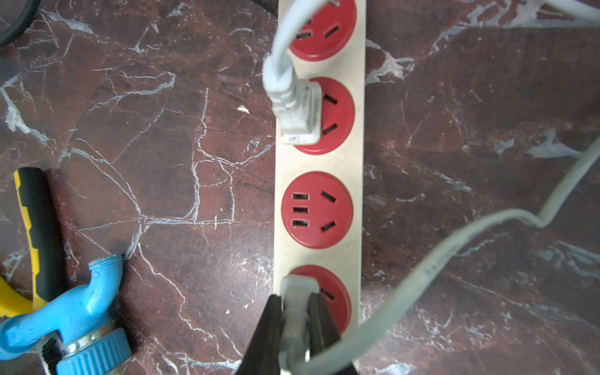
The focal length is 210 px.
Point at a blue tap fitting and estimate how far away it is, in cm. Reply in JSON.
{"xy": [97, 350], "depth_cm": 14.9}
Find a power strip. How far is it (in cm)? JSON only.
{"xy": [338, 258], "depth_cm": 10.9}
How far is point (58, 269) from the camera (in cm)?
18.5
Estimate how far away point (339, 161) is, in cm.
10.8
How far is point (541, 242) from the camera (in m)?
0.111
